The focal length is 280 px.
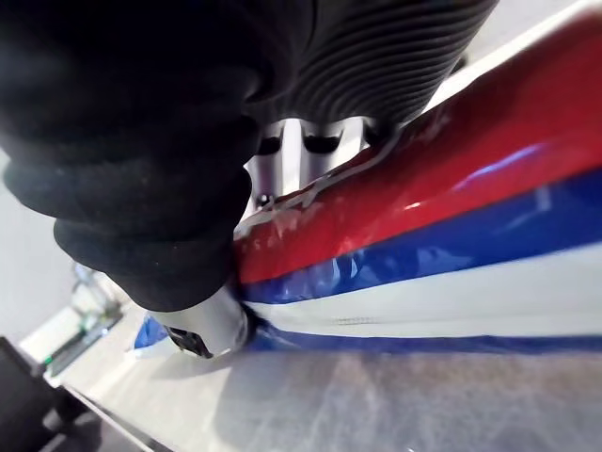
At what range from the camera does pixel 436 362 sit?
8.0 centimetres

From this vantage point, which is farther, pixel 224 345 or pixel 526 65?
pixel 224 345

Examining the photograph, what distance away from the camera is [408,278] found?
0.213 feet

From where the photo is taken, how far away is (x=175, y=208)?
2.40 inches

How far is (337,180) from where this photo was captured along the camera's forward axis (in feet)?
0.271

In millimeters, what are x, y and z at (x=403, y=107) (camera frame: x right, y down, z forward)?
(33, -39, 86)

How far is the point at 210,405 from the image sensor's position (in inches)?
4.57

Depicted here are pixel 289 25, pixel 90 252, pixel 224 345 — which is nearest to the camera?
pixel 289 25

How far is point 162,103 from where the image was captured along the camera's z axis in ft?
0.145

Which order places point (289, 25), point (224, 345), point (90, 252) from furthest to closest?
point (224, 345)
point (90, 252)
point (289, 25)

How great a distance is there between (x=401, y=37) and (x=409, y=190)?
3.2 cm

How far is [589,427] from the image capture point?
0.050m

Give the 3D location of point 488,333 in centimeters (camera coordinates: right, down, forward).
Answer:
(4.6, 2.3, 6.6)

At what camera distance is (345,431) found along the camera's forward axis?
0.075 meters

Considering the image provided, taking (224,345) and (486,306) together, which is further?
(224,345)

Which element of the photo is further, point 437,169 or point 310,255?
point 310,255

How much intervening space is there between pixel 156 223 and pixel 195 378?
10.9cm

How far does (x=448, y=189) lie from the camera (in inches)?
2.21

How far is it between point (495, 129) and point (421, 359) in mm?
64

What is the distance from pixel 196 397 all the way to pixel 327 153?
120 millimetres

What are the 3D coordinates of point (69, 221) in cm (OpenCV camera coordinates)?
(-4.7, -0.3, 6.0)

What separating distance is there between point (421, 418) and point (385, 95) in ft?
0.274

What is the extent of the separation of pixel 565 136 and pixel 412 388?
0.067 meters
